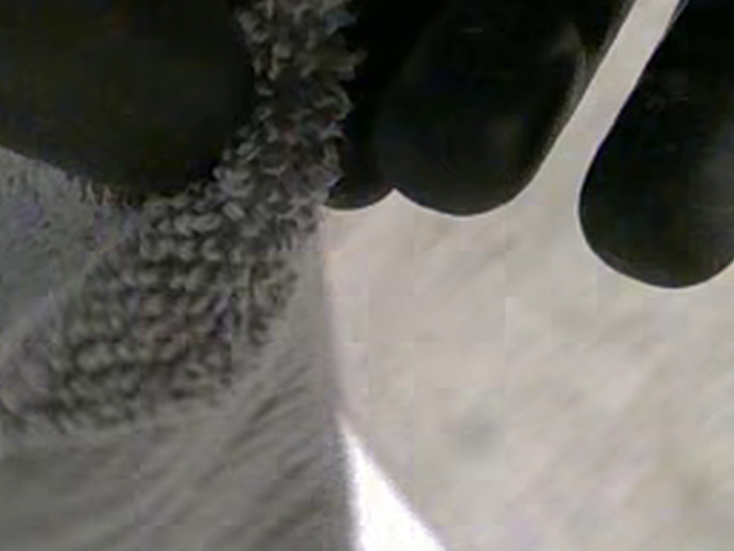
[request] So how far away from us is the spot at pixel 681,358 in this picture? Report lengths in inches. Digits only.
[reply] 26.7
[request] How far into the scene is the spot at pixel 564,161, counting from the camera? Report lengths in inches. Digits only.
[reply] 27.7
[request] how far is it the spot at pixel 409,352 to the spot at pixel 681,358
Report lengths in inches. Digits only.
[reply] 6.9
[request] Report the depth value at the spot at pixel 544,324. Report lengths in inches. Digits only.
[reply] 28.2
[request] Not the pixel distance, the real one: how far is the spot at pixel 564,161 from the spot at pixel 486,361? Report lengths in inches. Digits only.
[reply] 5.4
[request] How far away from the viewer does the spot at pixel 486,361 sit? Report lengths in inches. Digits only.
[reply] 28.8
